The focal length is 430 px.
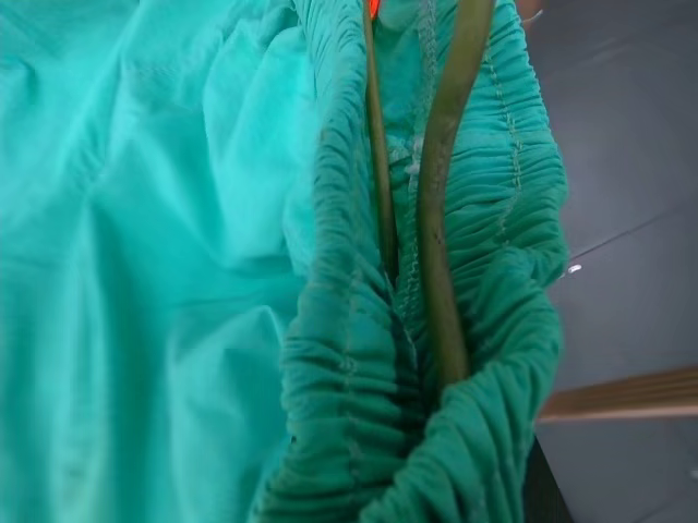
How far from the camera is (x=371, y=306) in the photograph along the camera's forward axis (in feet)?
0.24

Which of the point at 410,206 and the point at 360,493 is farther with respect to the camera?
the point at 410,206

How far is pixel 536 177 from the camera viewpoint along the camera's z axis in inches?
3.48

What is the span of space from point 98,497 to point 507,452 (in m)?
0.13

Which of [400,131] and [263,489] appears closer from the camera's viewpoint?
[263,489]

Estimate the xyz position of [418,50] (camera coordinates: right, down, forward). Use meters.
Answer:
(0.018, -0.052, 0.105)

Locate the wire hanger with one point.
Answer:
(442, 196)

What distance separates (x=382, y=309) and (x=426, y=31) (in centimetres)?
7.3

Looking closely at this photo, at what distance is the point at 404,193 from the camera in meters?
0.09

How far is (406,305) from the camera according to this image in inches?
3.15

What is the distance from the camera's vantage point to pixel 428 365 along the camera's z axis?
0.245ft

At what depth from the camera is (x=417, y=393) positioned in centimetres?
7.0

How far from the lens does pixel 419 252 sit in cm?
7.9

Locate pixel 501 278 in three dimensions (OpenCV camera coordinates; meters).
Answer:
(0.026, 0.003, 0.072)

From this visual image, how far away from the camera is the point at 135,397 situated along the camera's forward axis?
137 mm

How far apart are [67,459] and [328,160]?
0.14m

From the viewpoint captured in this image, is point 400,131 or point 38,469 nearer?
point 400,131

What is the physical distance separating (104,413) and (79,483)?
22 millimetres
